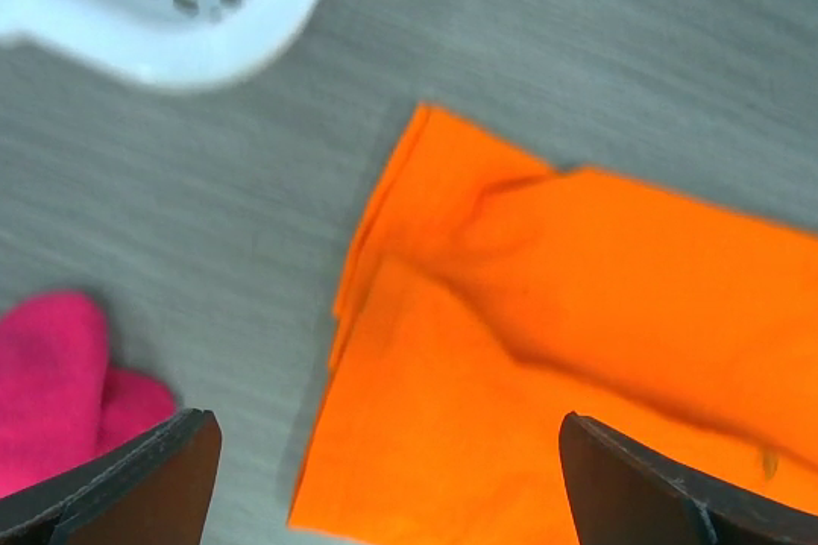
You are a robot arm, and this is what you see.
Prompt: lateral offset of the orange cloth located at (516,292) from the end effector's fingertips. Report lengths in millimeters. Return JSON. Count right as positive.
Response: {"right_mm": 51}

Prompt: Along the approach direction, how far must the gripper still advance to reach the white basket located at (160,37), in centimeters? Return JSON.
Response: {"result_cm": 6.8}

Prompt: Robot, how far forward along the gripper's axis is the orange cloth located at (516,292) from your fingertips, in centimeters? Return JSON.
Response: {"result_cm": 9.4}

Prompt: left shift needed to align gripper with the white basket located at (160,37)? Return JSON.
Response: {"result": true}

